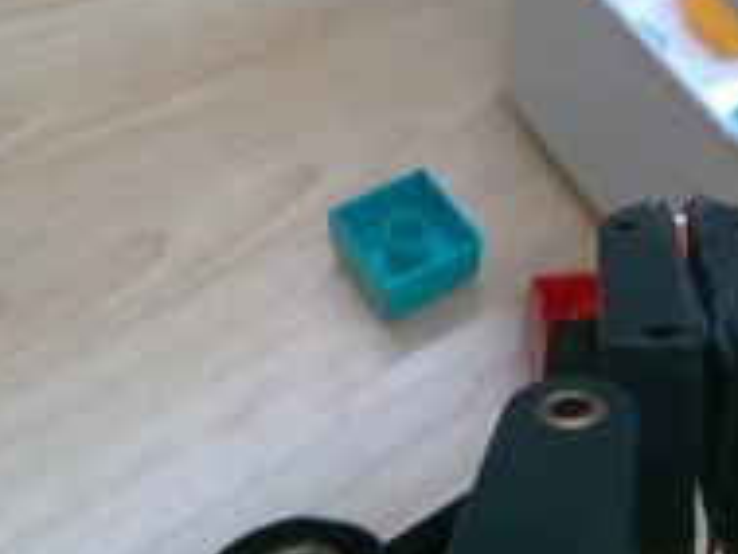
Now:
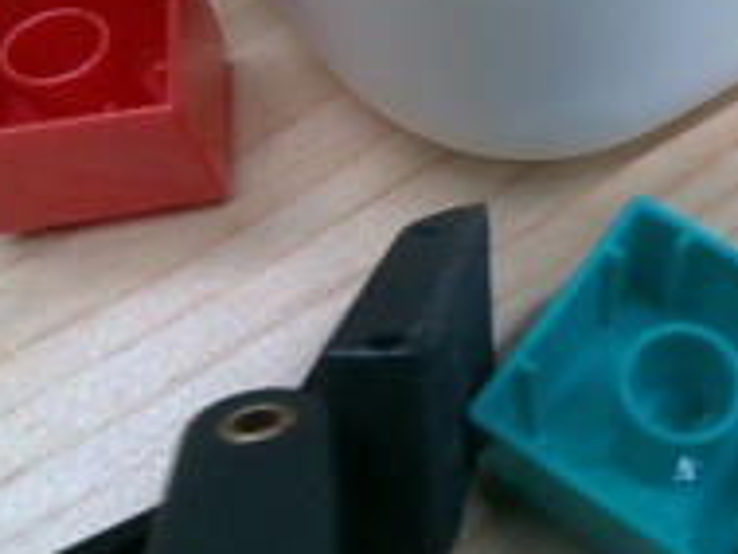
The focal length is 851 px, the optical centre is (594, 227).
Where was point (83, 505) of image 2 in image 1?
hidden
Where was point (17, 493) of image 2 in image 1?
hidden
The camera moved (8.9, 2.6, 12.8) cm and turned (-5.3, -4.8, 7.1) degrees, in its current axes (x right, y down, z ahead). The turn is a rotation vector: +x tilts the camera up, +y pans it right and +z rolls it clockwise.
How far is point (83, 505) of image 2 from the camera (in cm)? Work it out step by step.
In image 1: hidden, so can't triangulate
Estimated depth: about 9.8 cm
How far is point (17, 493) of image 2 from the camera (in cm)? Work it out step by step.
In image 1: hidden, so can't triangulate
Estimated depth: about 9.8 cm
